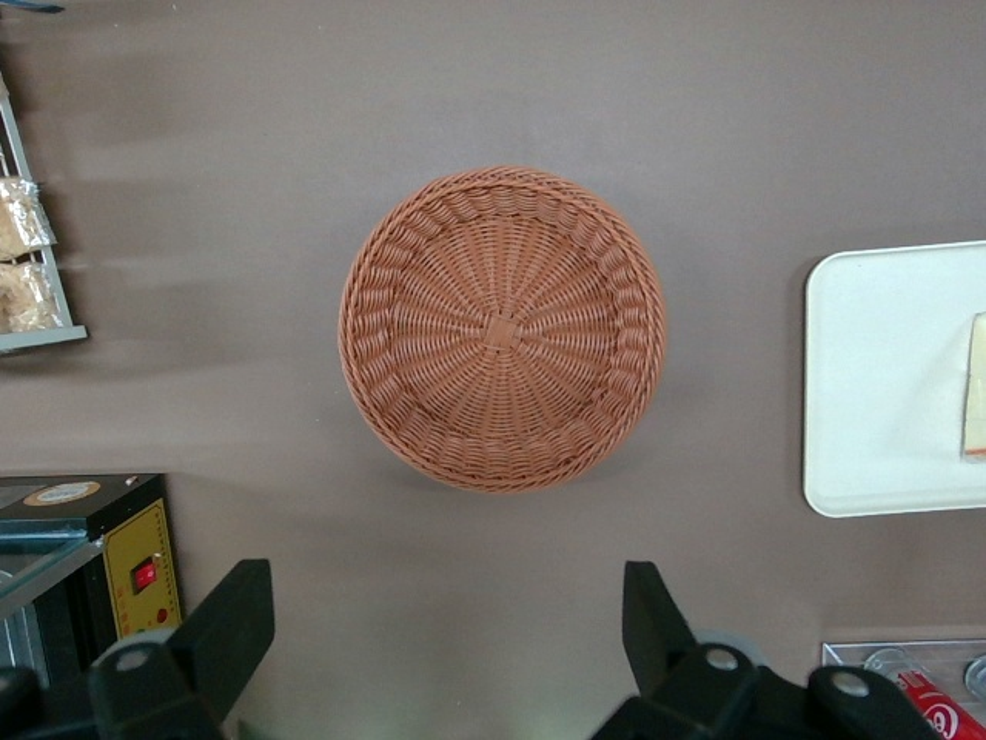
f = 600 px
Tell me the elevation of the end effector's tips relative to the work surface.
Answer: 437 mm
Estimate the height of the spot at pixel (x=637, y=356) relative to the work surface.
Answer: 45 mm
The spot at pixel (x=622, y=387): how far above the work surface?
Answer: 37 mm
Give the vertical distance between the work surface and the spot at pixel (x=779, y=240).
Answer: 0 mm
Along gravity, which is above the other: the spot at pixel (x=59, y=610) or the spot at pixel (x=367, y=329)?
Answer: the spot at pixel (x=59, y=610)
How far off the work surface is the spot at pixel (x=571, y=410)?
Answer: 17 mm
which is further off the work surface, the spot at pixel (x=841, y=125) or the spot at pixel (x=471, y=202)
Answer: the spot at pixel (x=471, y=202)
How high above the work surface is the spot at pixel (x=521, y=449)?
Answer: 23 mm
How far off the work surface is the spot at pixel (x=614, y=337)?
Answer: 17 mm
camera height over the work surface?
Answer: 588 mm
